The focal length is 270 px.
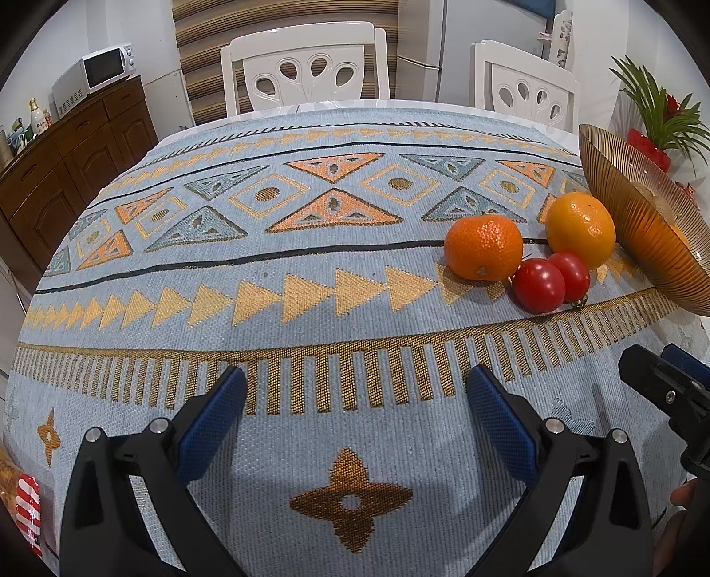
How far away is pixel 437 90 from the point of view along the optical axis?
0.833 metres

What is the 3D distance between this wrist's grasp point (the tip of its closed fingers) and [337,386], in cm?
2.2

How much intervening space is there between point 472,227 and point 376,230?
6.3 cm

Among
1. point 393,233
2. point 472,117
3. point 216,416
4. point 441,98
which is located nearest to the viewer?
point 216,416

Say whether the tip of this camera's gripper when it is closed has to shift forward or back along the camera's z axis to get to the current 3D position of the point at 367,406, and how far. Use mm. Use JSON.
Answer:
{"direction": "back", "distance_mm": 26}

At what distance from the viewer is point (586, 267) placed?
123 millimetres

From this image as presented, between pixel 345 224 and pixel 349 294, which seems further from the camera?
pixel 345 224

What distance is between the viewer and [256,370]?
0.114 m

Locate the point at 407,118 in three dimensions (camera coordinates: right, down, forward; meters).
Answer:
(0.068, -0.230, 0.304)

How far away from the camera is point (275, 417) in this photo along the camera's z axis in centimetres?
10.2

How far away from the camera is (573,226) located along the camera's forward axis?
0.415 ft

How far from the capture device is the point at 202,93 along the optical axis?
1.165m

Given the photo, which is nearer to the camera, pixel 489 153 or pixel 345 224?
pixel 345 224

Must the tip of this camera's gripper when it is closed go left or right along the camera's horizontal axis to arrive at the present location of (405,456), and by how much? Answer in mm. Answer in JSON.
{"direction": "right", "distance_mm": 20}

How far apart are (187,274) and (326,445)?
127 millimetres

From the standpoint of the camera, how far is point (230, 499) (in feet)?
0.258

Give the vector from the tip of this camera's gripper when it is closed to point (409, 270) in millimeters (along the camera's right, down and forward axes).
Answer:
(30, -47, 16)

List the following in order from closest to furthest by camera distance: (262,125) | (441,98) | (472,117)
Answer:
(262,125) → (472,117) → (441,98)

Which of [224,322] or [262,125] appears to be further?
[262,125]

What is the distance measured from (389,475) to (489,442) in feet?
0.144

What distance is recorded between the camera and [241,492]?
0.081m

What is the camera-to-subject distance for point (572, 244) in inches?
5.11

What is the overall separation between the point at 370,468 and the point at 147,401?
0.110 m

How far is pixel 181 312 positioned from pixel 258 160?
161mm

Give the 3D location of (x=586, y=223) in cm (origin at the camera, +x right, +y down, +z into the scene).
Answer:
(14.3, -4.3, 12.0)

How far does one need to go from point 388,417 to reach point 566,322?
0.117 meters

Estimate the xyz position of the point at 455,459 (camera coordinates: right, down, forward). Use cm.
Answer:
(4.0, 6.7, 9.0)
